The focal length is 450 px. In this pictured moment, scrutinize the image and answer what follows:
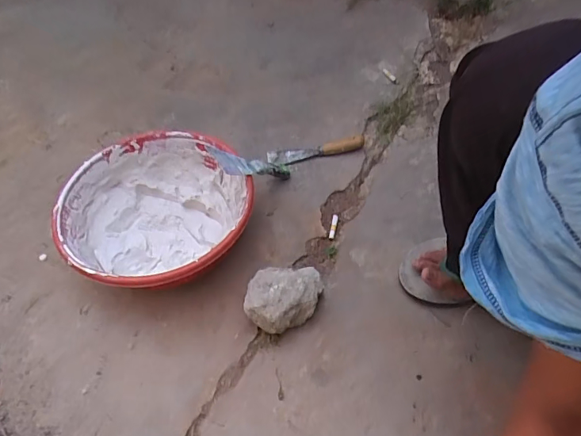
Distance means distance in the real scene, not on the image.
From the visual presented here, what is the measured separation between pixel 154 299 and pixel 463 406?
16.86 inches

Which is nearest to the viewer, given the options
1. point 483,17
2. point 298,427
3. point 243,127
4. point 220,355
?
point 298,427

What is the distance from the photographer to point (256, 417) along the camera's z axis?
544mm

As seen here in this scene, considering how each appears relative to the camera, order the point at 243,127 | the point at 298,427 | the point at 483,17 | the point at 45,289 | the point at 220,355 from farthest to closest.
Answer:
the point at 483,17 → the point at 243,127 → the point at 45,289 → the point at 220,355 → the point at 298,427

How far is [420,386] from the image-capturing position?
55.6 cm

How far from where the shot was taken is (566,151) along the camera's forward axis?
203mm

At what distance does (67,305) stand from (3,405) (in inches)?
5.32

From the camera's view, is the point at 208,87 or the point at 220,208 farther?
the point at 208,87

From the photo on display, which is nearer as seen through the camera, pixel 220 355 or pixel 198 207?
pixel 220 355

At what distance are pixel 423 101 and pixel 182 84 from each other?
49.0cm

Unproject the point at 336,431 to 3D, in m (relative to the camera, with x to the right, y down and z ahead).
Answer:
(0.056, 0.254, 0.534)

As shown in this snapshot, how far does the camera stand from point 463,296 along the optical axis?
60.0 cm

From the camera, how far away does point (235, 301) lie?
2.081ft

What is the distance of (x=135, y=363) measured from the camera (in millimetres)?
588

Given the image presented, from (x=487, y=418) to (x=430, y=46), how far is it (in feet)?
2.56

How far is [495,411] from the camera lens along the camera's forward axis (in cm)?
52.6

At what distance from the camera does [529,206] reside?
236 mm

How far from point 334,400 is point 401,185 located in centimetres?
36.5

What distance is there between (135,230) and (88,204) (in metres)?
0.07

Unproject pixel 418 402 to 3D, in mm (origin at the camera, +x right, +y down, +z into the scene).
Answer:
(159, 227, 545)

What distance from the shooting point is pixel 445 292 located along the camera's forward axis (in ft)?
1.97

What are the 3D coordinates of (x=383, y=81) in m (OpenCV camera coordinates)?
(0.194, -0.285, 0.916)

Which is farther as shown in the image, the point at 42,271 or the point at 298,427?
the point at 42,271
